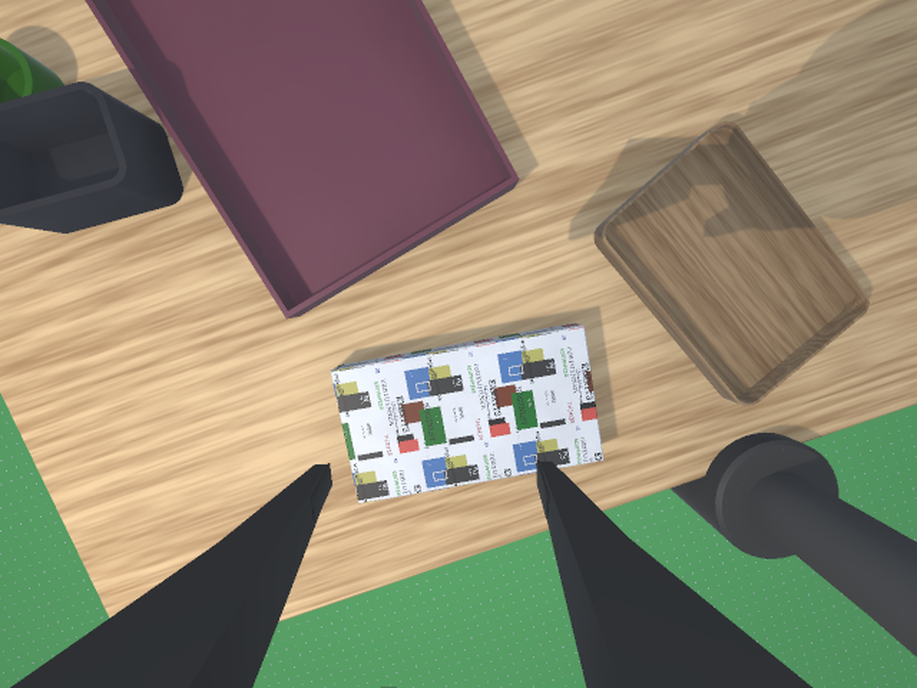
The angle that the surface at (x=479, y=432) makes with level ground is 0 deg.
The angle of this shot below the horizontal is 83 deg.
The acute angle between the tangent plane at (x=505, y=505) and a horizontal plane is 0 deg.
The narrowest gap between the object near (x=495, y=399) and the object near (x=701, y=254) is 0.047 metres.
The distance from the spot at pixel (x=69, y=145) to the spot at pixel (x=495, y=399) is 0.332 metres.
